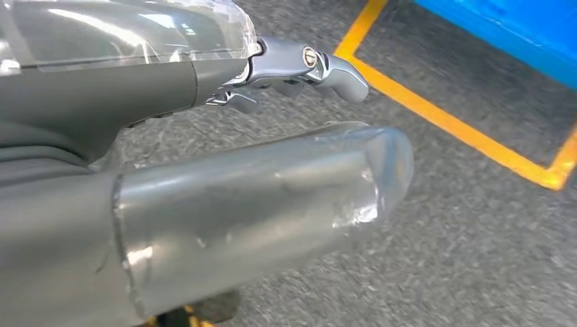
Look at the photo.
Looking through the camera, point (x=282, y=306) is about 251 mm away.
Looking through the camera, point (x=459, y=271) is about 247 mm away.
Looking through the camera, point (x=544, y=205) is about 249 mm away.
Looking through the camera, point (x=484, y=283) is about 244 mm away.
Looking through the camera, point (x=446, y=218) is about 255 mm away.
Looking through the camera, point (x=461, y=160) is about 262 mm away.
